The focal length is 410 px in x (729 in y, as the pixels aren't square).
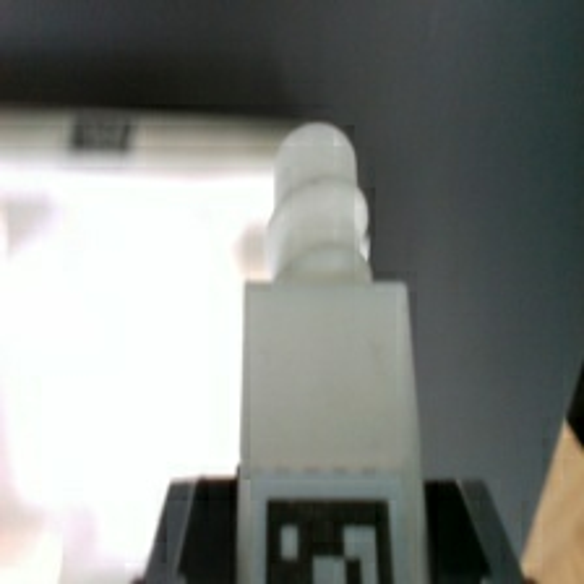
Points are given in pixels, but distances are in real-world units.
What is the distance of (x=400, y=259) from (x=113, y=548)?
16.8 centimetres

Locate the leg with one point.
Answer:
(327, 366)

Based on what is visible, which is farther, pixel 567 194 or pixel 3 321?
pixel 567 194

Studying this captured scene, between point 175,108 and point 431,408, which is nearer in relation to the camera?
point 175,108

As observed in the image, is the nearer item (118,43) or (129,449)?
(118,43)

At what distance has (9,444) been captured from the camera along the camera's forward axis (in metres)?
0.19

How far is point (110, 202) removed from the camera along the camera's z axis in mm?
171

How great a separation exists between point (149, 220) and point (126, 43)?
4.0cm

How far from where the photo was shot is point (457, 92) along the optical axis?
0.18 meters

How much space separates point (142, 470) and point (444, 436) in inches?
6.55

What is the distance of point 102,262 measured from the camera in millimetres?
177

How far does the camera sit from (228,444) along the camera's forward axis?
0.686 feet

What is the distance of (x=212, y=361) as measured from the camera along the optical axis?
0.20 m

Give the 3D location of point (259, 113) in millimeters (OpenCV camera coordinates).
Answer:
(-15, -41, 173)

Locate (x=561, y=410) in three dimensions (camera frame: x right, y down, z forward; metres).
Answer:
(0.161, 0.042, 0.251)

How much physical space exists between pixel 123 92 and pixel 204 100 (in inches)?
1.21

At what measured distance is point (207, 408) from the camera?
20.2 cm

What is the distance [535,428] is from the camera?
251 mm
